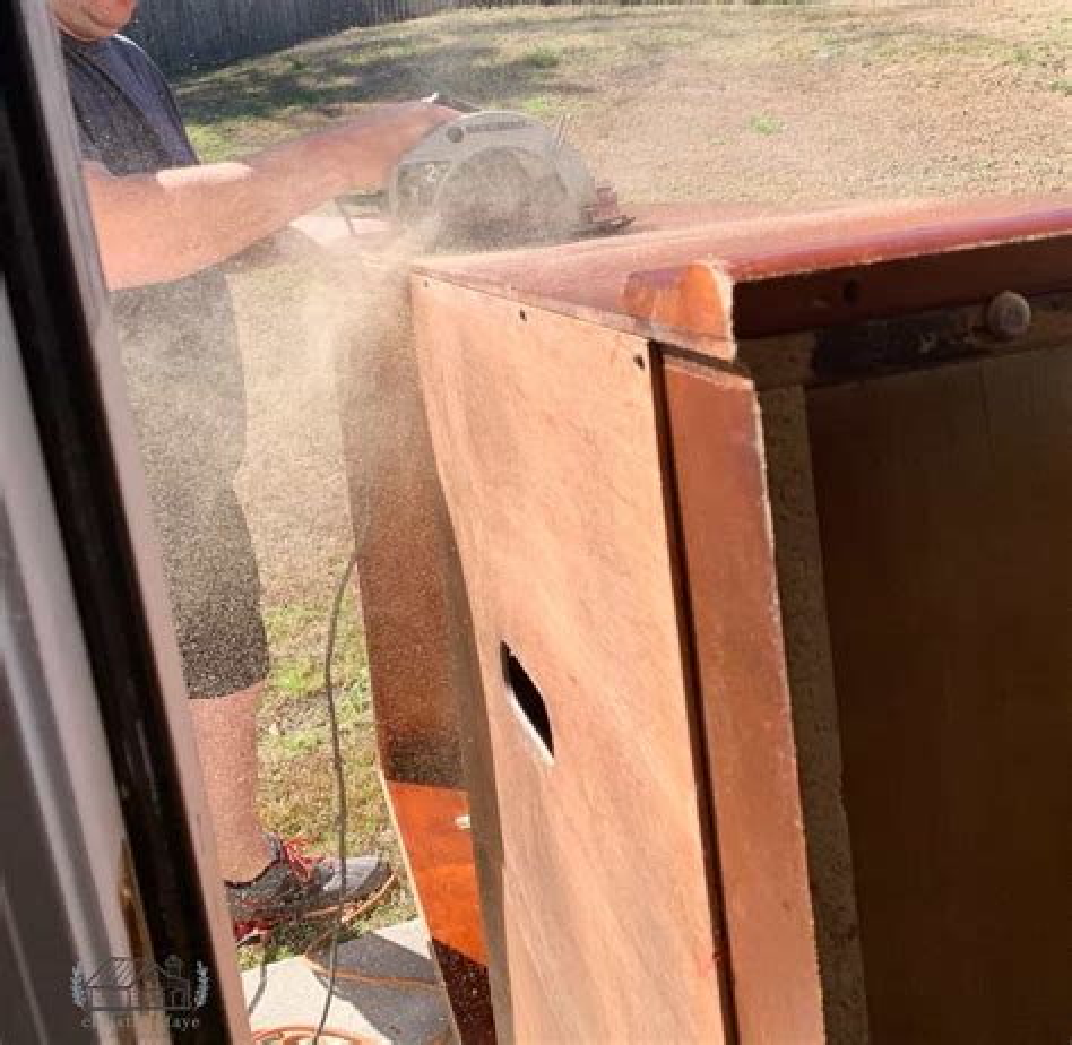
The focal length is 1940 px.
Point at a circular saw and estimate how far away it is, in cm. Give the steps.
Pixel: (498, 186)
Opposite edges: (392, 177), (616, 195)
Size in the image = √((616 - 392)² + (195 - 177)²) = 225 px
Physical size ≈ 29.9 cm
Distance = focal length × physical size / size in the image = 1940 × 29.9 / 225 = 257.8 cm
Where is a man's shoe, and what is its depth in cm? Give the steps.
Pixel: (299, 887)
Opposite edges: (229, 905), (387, 865)
Size in the image = √((387 - 229)² + (905 - 865)²) = 163 px
Physical size ≈ 25.9 cm
Distance = focal length × physical size / size in the image = 1940 × 25.9 / 163 = 308.3 cm
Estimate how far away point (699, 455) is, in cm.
150.6
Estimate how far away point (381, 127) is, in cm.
254.2
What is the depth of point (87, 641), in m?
1.590
